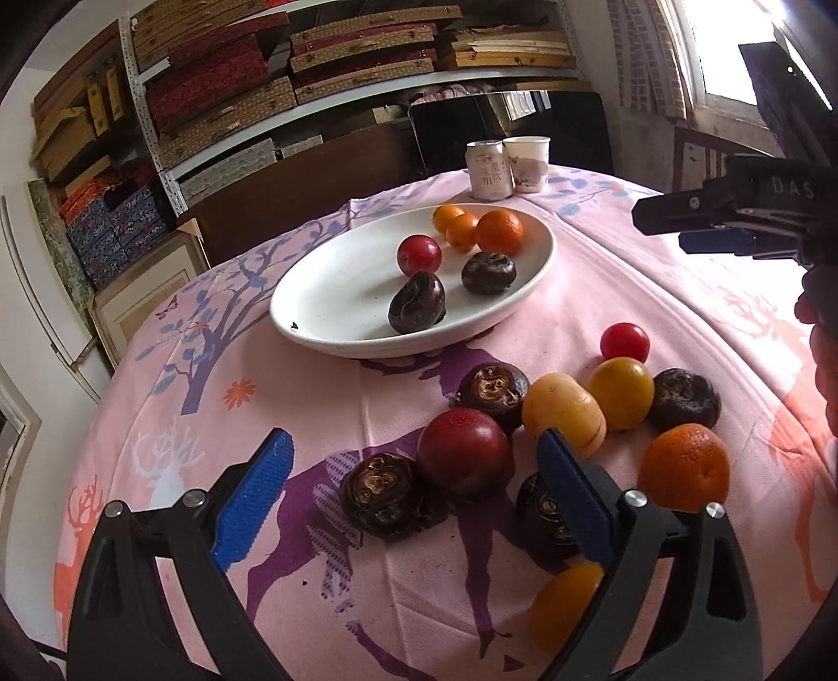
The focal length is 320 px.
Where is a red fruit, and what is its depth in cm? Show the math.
Pixel: (464, 452)
Edges: (441, 488), (490, 416)
Apparent size = sqrt((490 - 441)^2 + (488 - 416)^2) = 87 px
Real size: about 3.6 cm
Depth = focal length * real size / apparent size = 320 * 3.6 / 87 = 13.2 cm
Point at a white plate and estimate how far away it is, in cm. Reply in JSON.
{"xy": [330, 304], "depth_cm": 29.1}
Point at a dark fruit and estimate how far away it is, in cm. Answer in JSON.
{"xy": [685, 396], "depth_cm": 12.0}
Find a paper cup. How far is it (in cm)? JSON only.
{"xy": [528, 154], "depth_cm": 39.0}
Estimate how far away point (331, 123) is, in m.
1.025
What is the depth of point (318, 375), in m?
0.229
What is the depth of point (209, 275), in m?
0.496
